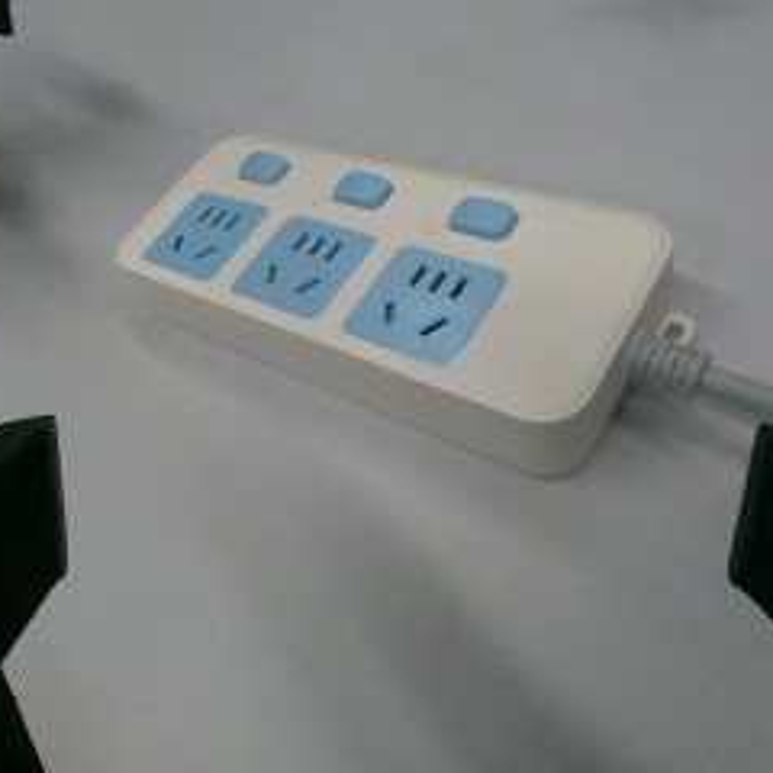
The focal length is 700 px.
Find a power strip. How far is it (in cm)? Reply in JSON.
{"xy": [446, 294], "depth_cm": 18.6}
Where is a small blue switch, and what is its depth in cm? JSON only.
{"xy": [265, 165], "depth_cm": 24.0}
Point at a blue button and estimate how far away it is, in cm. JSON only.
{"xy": [484, 217], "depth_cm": 19.5}
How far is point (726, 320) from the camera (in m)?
0.190
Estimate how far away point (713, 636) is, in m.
0.148
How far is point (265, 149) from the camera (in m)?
0.251
